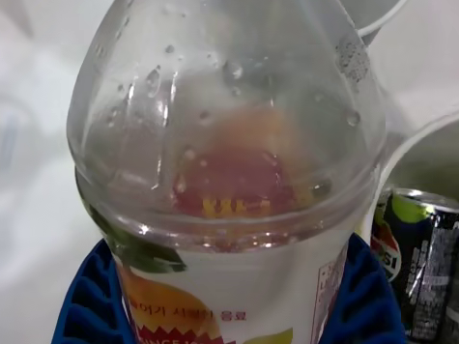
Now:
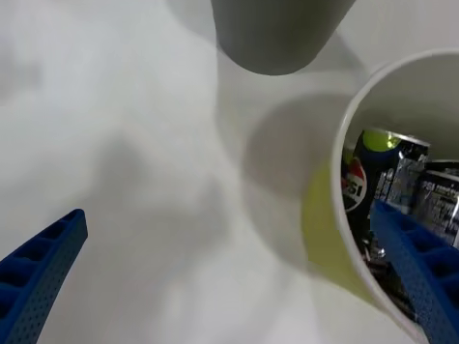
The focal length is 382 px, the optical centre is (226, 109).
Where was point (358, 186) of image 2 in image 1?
[393, 258]
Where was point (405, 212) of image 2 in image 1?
[445, 282]
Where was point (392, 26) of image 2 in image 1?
[411, 47]
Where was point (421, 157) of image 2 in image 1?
[456, 224]
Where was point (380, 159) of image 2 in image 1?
[412, 231]
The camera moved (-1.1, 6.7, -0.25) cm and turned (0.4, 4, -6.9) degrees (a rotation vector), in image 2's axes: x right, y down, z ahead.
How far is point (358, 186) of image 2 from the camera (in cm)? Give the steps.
In image 1: (393, 258)
Lens distortion: small
Corrected for the turn = (393, 258) rotated by (-0.4, -4, 6.9) degrees = (344, 274)
Disparity in y = 274 - 186 = 88 px
Pixels from centre = 274 - 109 = 165 px
Depth = (focal length × move down - pixels from centre × move ahead) / disparity = (382 × 6.7 - 165 × (-0.25)) / 88 = (2559.4 - (-41.25)) / 88 = 2600.65 / 88 = 29.6 cm
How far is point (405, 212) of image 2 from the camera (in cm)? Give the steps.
In image 1: (445, 282)
Lens distortion: small
Corrected for the turn = (445, 282) rotated by (-0.4, -4, 6.9) degrees = (390, 302)
Disparity in y = 302 - 212 = 90 px
Pixels from centre = 302 - 109 = 193 px
Depth = (focal length × move down - pixels from centre × move ahead) / disparity = (382 × 6.7 - 193 × (-0.25)) / 90 = (2559.4 - (-48.25)) / 90 = 2607.65 / 90 = 29.0 cm
